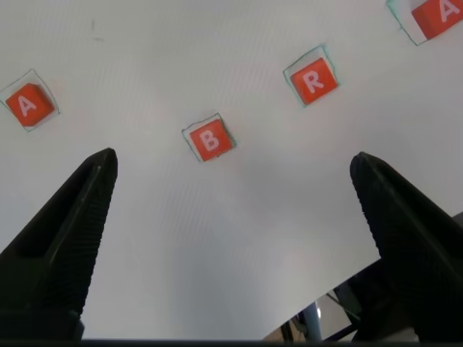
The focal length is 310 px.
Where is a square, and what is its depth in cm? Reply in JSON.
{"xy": [209, 140], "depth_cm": 28.5}
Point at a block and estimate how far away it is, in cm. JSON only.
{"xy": [30, 104], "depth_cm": 29.0}
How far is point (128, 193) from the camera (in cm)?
31.2
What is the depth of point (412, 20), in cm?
27.4
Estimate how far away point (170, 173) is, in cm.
30.6
